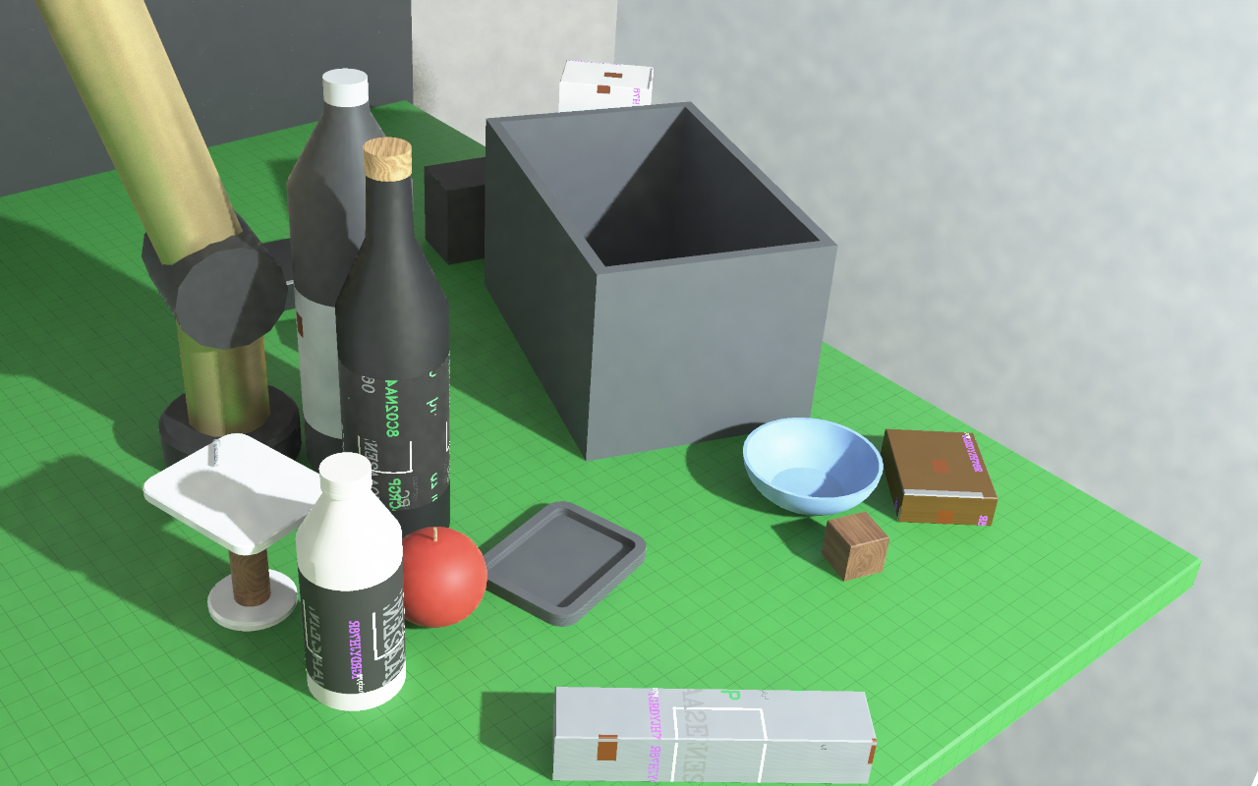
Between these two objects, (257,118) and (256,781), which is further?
(257,118)

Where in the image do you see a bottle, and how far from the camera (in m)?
[396, 351], 0.938 m

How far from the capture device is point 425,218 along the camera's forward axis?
142.9 centimetres

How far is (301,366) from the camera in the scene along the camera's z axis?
1.07 metres

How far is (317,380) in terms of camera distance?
1.06 meters

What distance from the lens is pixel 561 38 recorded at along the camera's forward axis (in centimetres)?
374.3

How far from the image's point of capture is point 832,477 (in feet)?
3.74

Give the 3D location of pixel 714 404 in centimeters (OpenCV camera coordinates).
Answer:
(7.0, 0.9, 115.8)

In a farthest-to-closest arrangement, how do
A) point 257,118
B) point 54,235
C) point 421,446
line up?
point 257,118 → point 54,235 → point 421,446

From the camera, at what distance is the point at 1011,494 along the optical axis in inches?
44.93

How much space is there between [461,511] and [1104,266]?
77.5cm

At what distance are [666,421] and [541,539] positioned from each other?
0.530ft

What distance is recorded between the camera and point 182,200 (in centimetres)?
96.2

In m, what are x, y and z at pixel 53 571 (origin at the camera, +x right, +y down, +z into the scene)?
(-0.401, 0.124, 0.993)

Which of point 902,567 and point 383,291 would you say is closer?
point 383,291

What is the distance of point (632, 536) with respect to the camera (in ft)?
3.44

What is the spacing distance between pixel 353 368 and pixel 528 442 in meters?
0.24

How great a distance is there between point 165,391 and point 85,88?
1.122 feet
